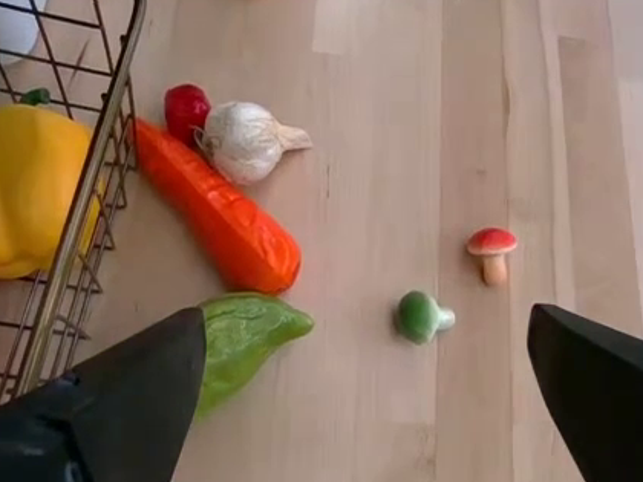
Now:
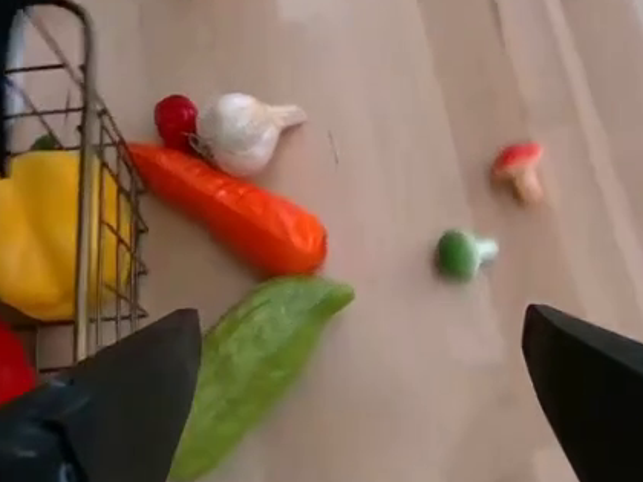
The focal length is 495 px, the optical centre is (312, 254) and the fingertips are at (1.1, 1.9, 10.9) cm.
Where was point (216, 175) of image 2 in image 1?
[211, 174]
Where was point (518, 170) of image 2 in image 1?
[490, 254]
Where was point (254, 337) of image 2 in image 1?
[209, 343]
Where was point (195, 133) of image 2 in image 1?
[202, 128]
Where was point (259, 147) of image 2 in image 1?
[260, 161]
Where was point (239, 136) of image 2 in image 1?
[245, 145]
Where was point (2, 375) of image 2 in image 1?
out of view
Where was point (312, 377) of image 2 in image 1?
[251, 396]
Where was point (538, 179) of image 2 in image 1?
[506, 267]
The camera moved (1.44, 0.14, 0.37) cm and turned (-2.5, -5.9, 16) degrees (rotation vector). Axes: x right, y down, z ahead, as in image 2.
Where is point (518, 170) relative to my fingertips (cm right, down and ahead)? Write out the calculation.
In image 1: (490, 254)
Lens distortion: small
Without the rotation = (490, 254) rotated by (2.5, 5.9, -16) degrees = (540, 173)
Shift in x = 540 - 518 = 22 px
Pixels from centre = 540 - 312 = 228 px
Depth = (focal length * move right - pixels from centre * move ahead) / shift = (495 * 1.44 - 228 * 0.37) / 22 = (712.8 - 84.36) / 22 = 628.44 / 22 = 28.6 cm
Right of the camera = (x - centre x) * depth / focal length = (518 - 312) * 28.6 / 495 = 11.9 cm
Down from the camera = (y - centre y) * depth / focal length = (170 - 254) * 28.6 / 495 = -4.9 cm
From the fingertips = (right, down, depth) - fingertips = (11.9, -4.9, 28.6) - (1.1, 1.9, 10.9) = (10.8, -6.8, 17.7) cm
Between the fingers? no
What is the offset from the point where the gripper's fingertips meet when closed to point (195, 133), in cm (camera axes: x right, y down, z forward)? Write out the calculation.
In image 1: (202, 128)
Lens distortion: small
Without the rotation = (202, 128) rotated by (2.5, 5.9, -16) degrees = (220, 136)
Shift in x = 220 - 195 = 25 px
Pixels from centre = 220 - 312 = -92 px
Depth = (focal length * move right - pixels from centre * move ahead) / shift = (495 * 1.44 - (-92) * 0.37) / 25 = (712.8 - (-34.04)) / 25 = 746.84 / 25 = 29.9 cm
Right of the camera = (x - centre x) * depth / focal length = (195 - 312) * 29.9 / 495 = -7.1 cm
Down from the camera = (y - centre y) * depth / focal length = (133 - 254) * 29.9 / 495 = -7.3 cm
From the fingertips = (right, down, depth) - fingertips = (-7.1, -7.3, 29.9) - (1.1, 1.9, 10.9) = (-8.2, -9.2, 19.0) cm
Between the fingers? no
